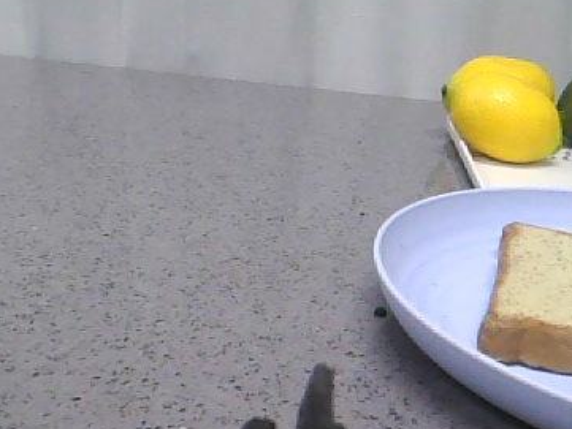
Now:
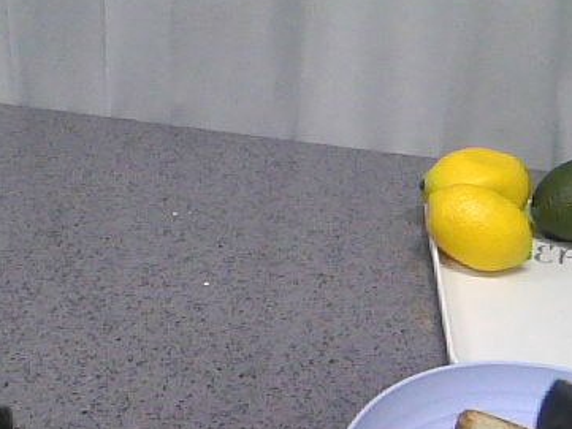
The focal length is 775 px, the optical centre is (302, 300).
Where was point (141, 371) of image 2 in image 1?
[163, 212]
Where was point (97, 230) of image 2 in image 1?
[114, 130]
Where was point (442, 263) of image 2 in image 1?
[470, 153]
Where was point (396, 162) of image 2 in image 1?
[412, 103]
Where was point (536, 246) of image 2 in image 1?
[563, 149]
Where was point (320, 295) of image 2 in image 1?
[346, 175]
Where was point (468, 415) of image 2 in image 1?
[514, 225]
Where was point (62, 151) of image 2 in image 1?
[77, 84]
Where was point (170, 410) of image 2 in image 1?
[195, 237]
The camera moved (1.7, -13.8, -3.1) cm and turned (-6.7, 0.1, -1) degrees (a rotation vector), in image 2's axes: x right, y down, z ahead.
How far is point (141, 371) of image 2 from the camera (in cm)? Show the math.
Match in image 1: (163, 212)
Lens distortion: small
With the camera's turn undone = (163, 212) rotated by (6.7, -0.1, 1) degrees = (161, 116)
Disparity in y = 116 - 371 = -255 px
Pixels from centre = 116 - 300 = -184 px
Depth = (focal length × move down - pixels from centre × move ahead) / disparity = (775 × (-13.8) - (-184) × (-3.1)) / (-255) = (-10695 - 570.4) / (-255) = -11265.4 / (-255) = 44.2 cm
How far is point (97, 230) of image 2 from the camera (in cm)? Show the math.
Match in image 1: (114, 130)
Lens distortion: small
With the camera's turn undone = (114, 130) rotated by (6.7, -0.1, 1) degrees = (110, 29)
Disparity in y = 29 - 230 = -201 px
Pixels from centre = 29 - 300 = -271 px
Depth = (focal length × move down - pixels from centre × move ahead) / disparity = (775 × (-13.8) - (-271) × (-3.1)) / (-201) = (-10695 - 840.1) / (-201) = -11535.1 / (-201) = 57.4 cm
